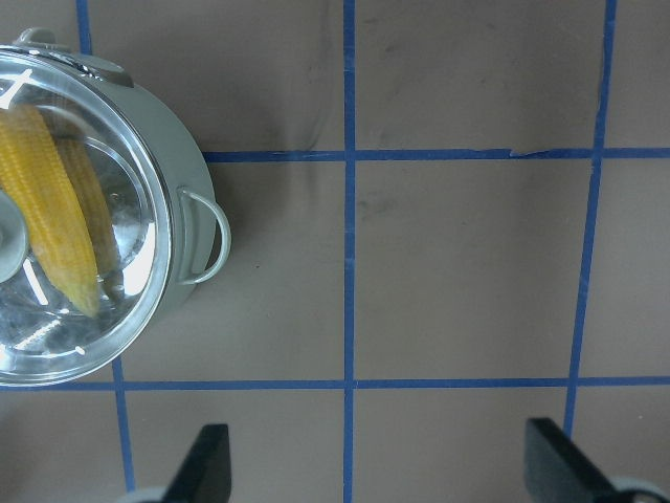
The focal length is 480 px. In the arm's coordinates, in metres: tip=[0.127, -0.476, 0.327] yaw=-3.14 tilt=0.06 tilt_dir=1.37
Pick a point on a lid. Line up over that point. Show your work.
Lid: at (82, 194)
Going straight down, the gripper lands at: (354, 258)
Error right in the image ≈ -0.229 m
Error up in the image ≈ 0.069 m
Image right, in the arm's axes = (cos(yaw), sin(yaw)) = (cos(-3.14), sin(-3.14)) = (-1.000, -0.002)
Image up, in the arm's axes = (-sin(yaw), cos(yaw)) = (0.002, -1.000)
Move = error right · image right + error up · image up = -0.229 · (-1.000, -0.002) + 0.069 · (0.002, -1.000) = (0.229, -0.069) m
Goal = tip + move = (0.127, -0.476) + (0.229, -0.069) = (0.356, -0.545) m
Distance to move = √(0.229² + (-0.069)²) = 0.239 m
Lined up before the move (within 0.02 m)? 0.239 ≥ 0.02, so no
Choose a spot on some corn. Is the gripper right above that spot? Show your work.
Corn: at (34, 177)
Going straight down, the gripper lands at: (354, 258)
Error right in the image ≈ -0.250 m
Error up in the image ≈ 0.083 m
Image right, in the arm's axes = (cos(yaw), sin(yaw)) = (cos(-3.14), sin(-3.14)) = (-1.000, -0.002)
Image up, in the arm's axes = (-sin(yaw), cos(yaw)) = (0.002, -1.000)
Move = error right · image right + error up · image up = -0.250 · (-1.000, -0.002) + 0.083 · (0.002, -1.000) = (0.250, -0.083) m
Goal = tip + move = (0.127, -0.476) + (0.250, -0.083) = (0.377, -0.559) m
Distance to move = √(0.250² + (-0.083)²) = 0.263 m
Lined up (within 0.02 m)? 0.263 ≥ 0.02, so no
